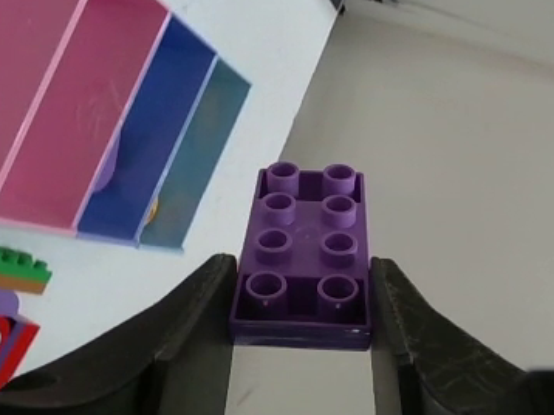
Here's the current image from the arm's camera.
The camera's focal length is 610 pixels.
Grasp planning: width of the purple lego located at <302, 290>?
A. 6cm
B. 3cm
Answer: B
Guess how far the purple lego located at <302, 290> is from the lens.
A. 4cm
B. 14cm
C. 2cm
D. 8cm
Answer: B
